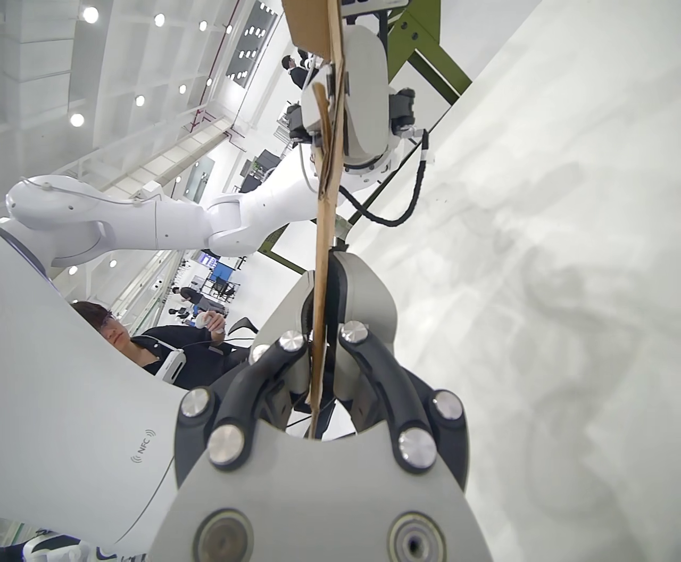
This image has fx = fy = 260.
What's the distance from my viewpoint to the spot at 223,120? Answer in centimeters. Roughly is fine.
Roughly 598 centimeters.
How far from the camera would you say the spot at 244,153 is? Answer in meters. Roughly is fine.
Roughly 6.00 meters.
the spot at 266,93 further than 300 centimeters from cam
Yes.
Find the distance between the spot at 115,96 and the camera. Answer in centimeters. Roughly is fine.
Roughly 386 centimeters.
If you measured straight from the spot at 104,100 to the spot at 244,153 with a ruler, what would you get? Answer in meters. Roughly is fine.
Roughly 2.74 meters.
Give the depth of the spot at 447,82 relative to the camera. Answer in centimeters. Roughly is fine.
Roughly 47 centimeters.
